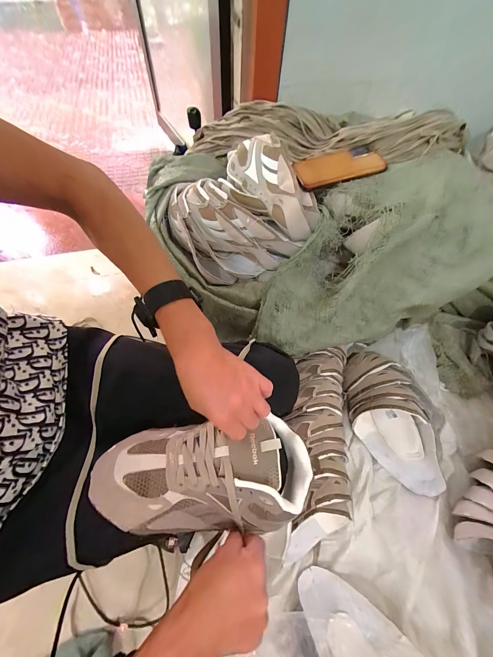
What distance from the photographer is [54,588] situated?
51.5cm

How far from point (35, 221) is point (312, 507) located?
1249 millimetres

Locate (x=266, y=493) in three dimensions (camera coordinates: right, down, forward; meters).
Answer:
(0.021, 0.173, 0.264)

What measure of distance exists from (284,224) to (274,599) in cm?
73.5

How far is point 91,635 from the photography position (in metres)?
0.47

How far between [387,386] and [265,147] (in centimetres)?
58.0

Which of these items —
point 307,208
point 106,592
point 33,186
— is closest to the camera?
point 33,186

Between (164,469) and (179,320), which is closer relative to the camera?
(179,320)

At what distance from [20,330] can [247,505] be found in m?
0.35

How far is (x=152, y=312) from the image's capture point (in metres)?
0.25

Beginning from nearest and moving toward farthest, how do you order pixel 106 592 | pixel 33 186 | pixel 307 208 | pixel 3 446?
pixel 33 186
pixel 3 446
pixel 307 208
pixel 106 592

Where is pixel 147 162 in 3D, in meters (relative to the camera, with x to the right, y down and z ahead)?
(-0.569, -0.956, 1.454)

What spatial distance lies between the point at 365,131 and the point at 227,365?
1.789ft

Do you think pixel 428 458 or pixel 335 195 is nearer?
pixel 335 195

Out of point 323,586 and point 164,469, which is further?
point 323,586

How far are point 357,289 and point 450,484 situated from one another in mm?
534

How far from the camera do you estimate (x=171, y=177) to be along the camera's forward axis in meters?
0.56

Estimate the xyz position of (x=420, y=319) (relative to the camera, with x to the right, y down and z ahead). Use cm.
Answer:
(52.4, -2.7, 76.2)

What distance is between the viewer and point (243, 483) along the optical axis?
0.884 feet

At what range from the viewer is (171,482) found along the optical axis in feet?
0.90

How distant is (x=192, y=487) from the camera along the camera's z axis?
277 mm

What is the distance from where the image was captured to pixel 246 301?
0.53 meters

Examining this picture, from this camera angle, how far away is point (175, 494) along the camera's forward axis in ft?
0.91
